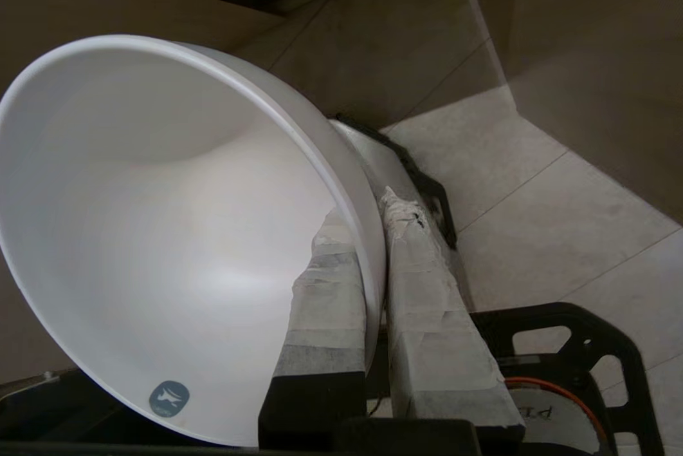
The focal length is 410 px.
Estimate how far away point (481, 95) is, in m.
0.99
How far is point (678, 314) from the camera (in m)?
1.11
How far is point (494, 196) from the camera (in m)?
1.08
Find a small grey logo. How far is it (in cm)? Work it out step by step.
Pixel: (171, 393)
Opposite edges: (155, 389), (182, 408)
Span in pixels = √((182 - 155)² + (408 - 389)²) = 33 px
Real span ≈ 1.2 cm
Distance = focal length × real span / span in pixels = 410 × 1.2 / 33 = 14.9 cm
